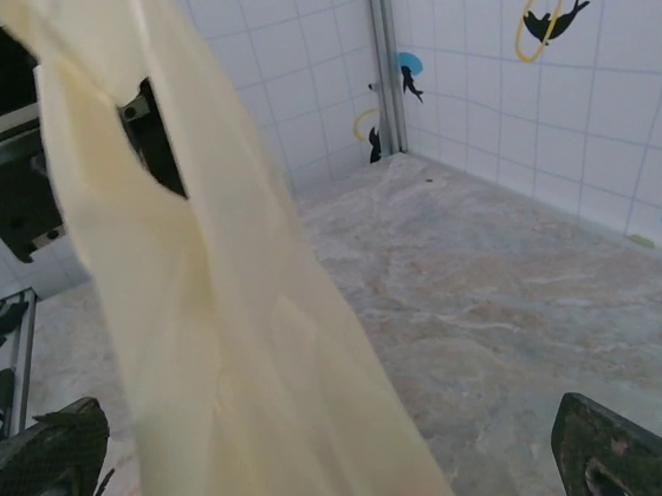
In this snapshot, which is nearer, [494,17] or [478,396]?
[478,396]

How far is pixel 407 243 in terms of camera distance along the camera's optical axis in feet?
2.16

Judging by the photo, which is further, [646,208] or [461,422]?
[646,208]

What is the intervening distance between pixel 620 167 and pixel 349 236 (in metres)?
0.36

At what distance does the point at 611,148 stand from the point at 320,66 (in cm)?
50.2

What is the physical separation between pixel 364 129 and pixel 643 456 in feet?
3.02

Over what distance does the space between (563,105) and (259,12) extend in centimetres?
49.2

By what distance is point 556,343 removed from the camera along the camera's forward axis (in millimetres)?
460

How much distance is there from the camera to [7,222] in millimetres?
206

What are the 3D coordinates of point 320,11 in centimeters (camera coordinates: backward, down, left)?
(-80.7, -41.4, 1.8)

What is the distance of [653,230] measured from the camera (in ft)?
1.88

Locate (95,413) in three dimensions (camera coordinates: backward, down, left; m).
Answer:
(-0.090, 0.033, 0.047)

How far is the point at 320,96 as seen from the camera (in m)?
0.87

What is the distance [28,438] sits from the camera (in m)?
0.07

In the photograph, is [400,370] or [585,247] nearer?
[400,370]

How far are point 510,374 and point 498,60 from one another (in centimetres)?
46.7

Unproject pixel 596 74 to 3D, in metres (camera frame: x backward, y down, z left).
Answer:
(-0.558, -0.207, -0.318)

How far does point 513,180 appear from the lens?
0.75 metres

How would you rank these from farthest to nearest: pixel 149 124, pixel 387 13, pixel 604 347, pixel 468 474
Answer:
pixel 387 13 → pixel 604 347 → pixel 468 474 → pixel 149 124

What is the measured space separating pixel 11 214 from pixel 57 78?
0.451ft

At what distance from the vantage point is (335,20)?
2.709ft

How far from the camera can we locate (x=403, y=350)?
492 millimetres

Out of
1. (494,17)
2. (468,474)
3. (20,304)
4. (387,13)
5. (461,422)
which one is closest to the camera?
(468,474)
